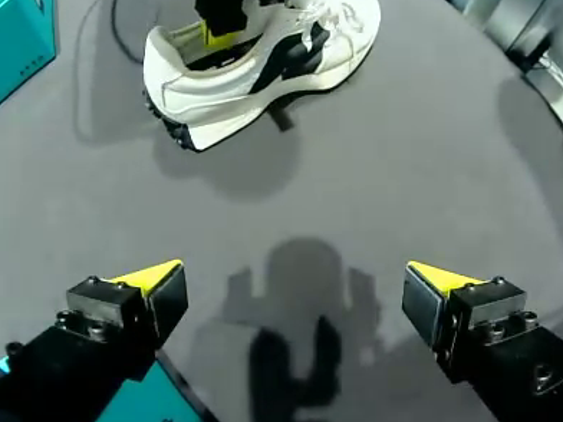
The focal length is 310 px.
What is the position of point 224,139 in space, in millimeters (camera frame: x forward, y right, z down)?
(301, -59, -71)

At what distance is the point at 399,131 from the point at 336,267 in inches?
6.36

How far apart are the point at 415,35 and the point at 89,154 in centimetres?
45.2

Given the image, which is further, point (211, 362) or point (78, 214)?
point (78, 214)

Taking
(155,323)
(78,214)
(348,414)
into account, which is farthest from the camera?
(78,214)

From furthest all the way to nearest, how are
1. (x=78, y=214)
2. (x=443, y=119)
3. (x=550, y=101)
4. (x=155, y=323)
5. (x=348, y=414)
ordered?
(x=550, y=101) > (x=443, y=119) > (x=78, y=214) > (x=348, y=414) > (x=155, y=323)

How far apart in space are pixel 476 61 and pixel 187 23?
1.378 ft

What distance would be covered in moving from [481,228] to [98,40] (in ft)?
1.850

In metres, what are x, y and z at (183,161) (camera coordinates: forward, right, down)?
(0.295, -0.100, -0.047)

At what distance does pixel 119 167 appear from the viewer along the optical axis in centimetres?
29.2

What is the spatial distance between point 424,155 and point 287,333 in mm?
227

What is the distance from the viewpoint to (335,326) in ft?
0.843

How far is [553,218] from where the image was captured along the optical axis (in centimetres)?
27.6

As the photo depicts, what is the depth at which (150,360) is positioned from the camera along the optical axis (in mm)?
80

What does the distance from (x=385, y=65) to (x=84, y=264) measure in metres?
0.416

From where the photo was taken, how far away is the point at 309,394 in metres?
0.241

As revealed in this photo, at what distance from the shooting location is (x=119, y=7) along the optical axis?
358mm

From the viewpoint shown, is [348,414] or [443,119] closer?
[348,414]

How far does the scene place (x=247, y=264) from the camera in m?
0.271

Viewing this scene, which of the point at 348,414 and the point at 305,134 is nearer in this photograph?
the point at 348,414

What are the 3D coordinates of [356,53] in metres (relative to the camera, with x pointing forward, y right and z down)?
(0.295, 0.082, -0.172)

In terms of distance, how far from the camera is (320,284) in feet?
0.875

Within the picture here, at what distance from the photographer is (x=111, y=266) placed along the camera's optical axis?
0.266 meters
